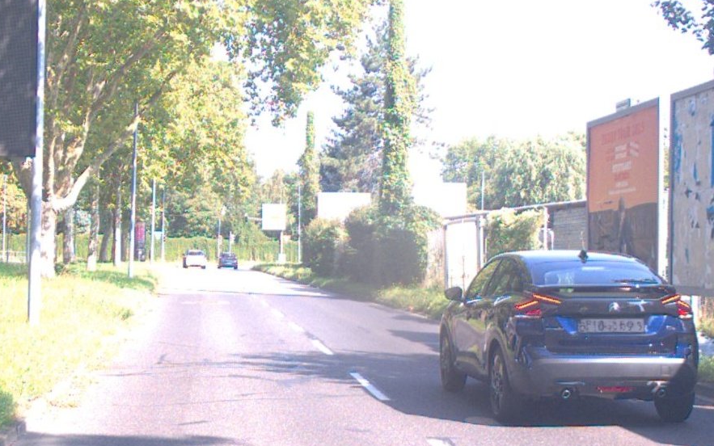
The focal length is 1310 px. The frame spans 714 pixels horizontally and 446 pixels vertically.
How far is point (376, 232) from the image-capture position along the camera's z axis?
4754 cm

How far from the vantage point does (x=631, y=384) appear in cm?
1097

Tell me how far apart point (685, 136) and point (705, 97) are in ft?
2.85

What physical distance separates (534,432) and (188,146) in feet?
173

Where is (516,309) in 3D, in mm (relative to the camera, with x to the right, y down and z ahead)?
(1334, 702, 11150)

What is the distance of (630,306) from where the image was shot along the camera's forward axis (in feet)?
36.5

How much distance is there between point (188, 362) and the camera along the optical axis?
17.3 metres

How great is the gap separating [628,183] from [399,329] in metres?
5.76

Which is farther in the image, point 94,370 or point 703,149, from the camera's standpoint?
point 703,149

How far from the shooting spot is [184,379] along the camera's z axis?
1507cm

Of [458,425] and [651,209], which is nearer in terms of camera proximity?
[458,425]

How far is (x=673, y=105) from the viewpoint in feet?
63.4

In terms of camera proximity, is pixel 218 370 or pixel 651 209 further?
pixel 651 209

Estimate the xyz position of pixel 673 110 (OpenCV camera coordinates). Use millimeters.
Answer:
(4537, -1548, 19306)

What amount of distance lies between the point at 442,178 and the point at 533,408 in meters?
59.5

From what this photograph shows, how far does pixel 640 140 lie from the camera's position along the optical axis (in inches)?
822

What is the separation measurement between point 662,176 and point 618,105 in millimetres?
2462

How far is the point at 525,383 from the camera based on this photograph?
11.2 m

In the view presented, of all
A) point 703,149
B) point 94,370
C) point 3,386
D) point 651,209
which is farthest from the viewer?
point 651,209

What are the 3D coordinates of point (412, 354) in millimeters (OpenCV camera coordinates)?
(804, 1822, 19037)

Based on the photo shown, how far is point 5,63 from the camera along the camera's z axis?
51.8 feet

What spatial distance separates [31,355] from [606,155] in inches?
469

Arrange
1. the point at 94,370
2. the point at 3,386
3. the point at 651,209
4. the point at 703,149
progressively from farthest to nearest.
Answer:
the point at 651,209, the point at 703,149, the point at 94,370, the point at 3,386
